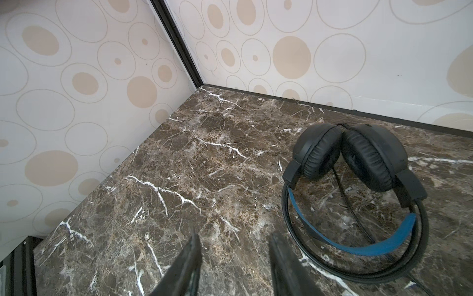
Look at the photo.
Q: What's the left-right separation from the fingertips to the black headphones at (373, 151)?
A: 19.6 cm to the right
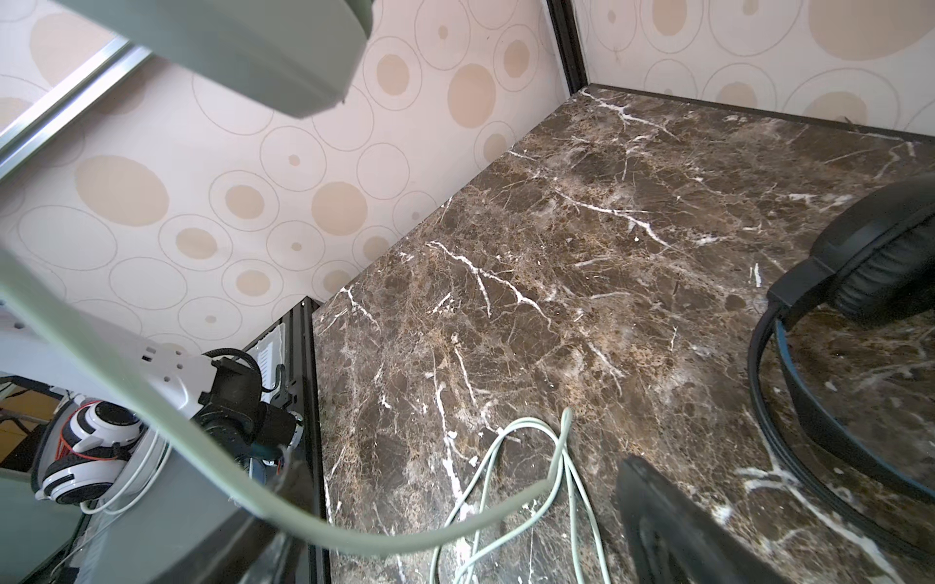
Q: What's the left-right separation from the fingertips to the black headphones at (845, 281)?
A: 25.7 cm to the right
